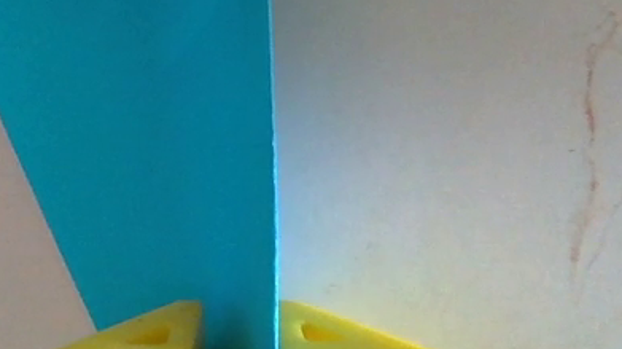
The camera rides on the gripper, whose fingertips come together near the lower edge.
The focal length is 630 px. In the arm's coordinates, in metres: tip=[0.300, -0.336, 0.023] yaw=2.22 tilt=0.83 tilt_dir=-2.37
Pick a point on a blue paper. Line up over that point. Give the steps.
Blue paper: at (137, 86)
Going straight down, the gripper lands at: (235, 334)
Error right in the image ≈ -0.016 m
Error up in the image ≈ 0.040 m
Image right, in the arm's axes = (cos(yaw), sin(yaw)) = (cos(2.22), sin(2.22)) = (-0.605, 0.797)
Image up, in the arm's axes = (-sin(yaw), cos(yaw)) = (-0.797, -0.605)
Move = error right × image right + error up × image up = -0.016 × (-0.605, 0.797) + 0.040 × (-0.797, -0.605) = (-0.022, -0.037) m
New position = tip + move = (0.300, -0.336) + (-0.022, -0.037) = (0.278, -0.373) m
Distance to move = √((-0.022)² + (-0.037)²) = 0.043 m
Lined up already (within 0.02 m)? 0.043 ≥ 0.02, so no
